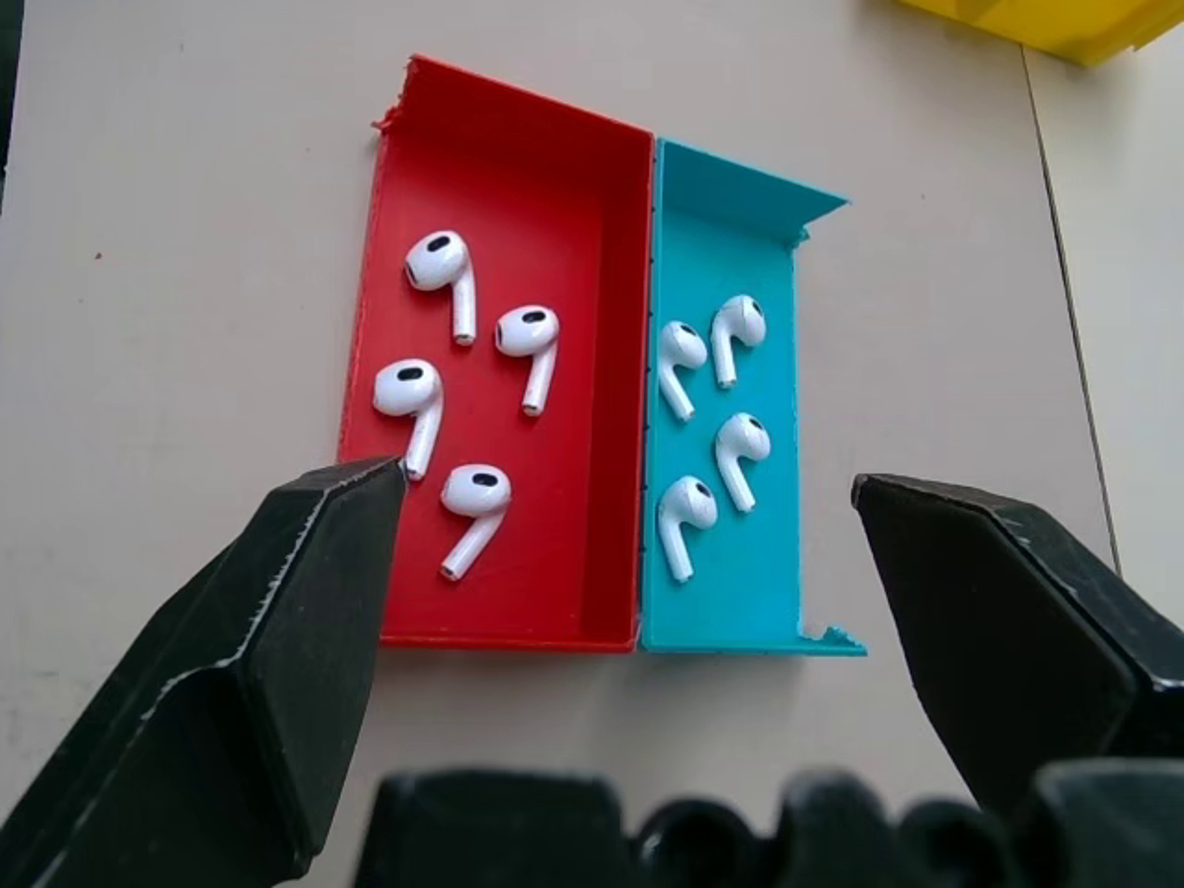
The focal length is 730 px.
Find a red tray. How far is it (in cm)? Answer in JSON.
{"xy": [500, 187], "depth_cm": 22.5}
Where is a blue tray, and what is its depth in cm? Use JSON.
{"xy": [777, 221], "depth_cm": 25.6}
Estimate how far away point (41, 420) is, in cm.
16.8
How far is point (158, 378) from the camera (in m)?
0.179
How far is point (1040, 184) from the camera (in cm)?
34.1
